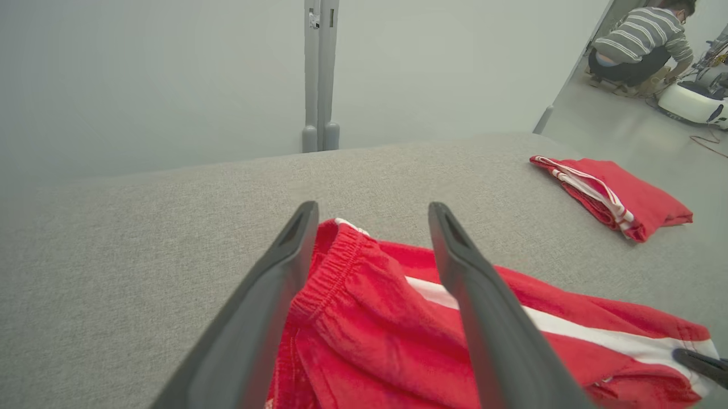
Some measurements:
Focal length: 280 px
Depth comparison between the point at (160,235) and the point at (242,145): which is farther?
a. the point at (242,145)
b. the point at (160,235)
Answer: a
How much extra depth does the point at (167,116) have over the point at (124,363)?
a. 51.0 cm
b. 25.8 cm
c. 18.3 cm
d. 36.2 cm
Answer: d
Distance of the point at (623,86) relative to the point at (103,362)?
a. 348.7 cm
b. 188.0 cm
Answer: a
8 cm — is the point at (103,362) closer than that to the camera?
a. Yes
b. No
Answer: b
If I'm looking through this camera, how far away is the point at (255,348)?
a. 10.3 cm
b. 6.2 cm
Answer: b
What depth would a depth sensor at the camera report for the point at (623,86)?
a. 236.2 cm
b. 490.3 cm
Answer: a
